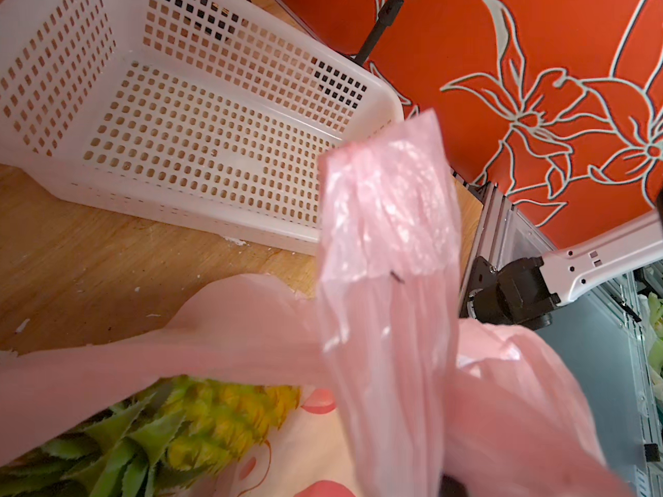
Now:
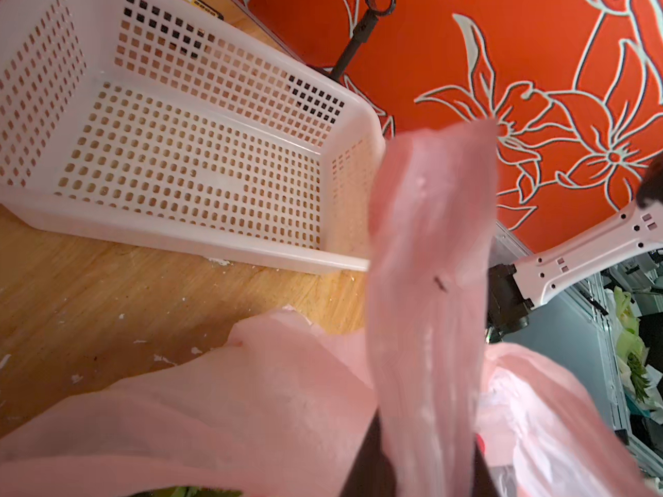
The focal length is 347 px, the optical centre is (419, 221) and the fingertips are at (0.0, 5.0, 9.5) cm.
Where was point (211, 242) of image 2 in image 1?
[228, 220]
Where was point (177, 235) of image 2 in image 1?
[195, 211]
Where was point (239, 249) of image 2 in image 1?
[255, 228]
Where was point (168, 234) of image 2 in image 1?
[186, 209]
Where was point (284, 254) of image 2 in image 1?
[301, 235]
